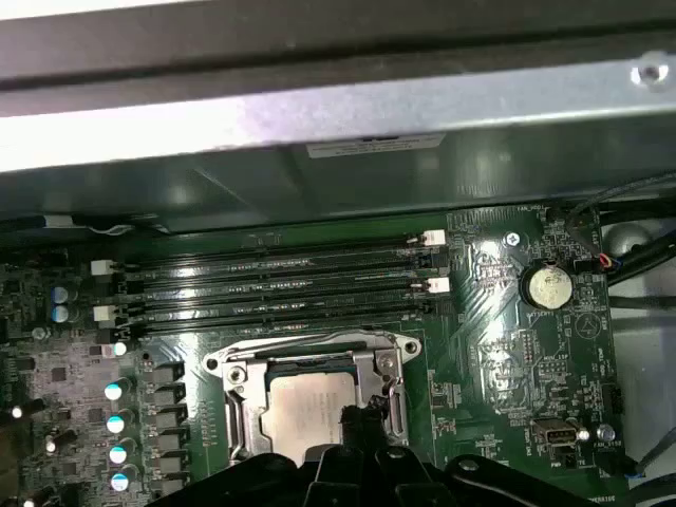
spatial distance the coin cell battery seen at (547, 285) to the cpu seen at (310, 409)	4.9 inches
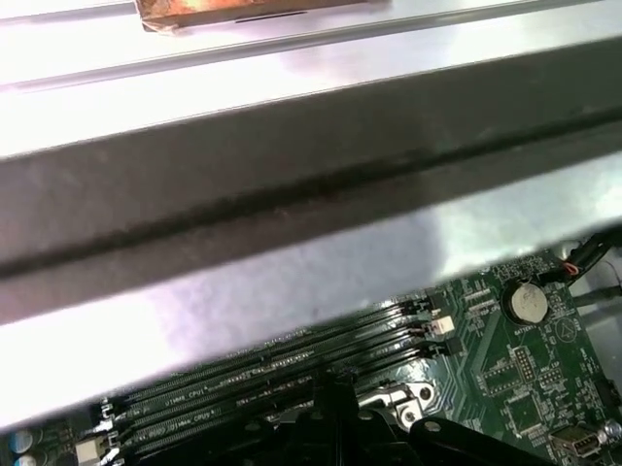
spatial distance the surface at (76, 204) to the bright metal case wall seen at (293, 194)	0.6 inches
